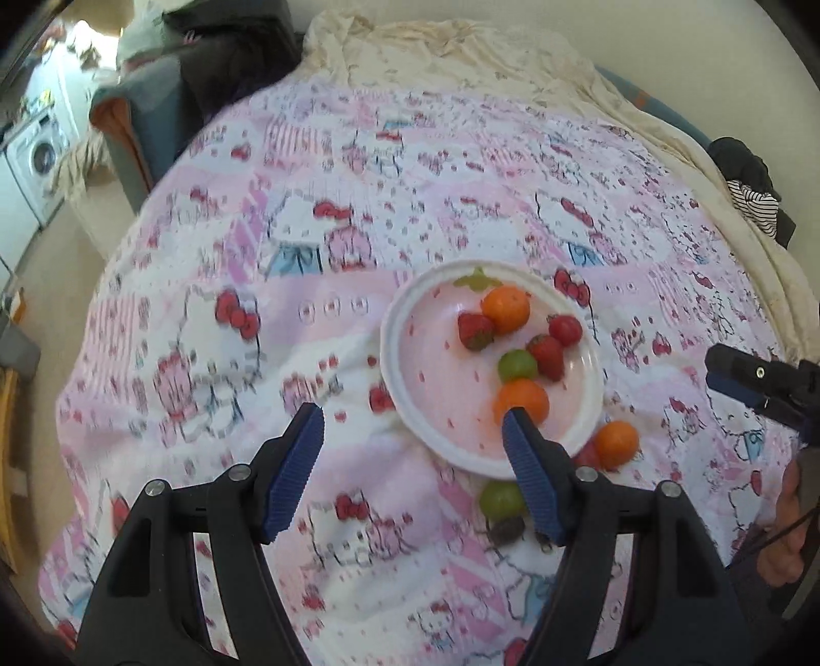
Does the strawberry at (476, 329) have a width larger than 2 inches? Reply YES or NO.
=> NO
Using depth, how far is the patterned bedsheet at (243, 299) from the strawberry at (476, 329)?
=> Approximately 8 inches.
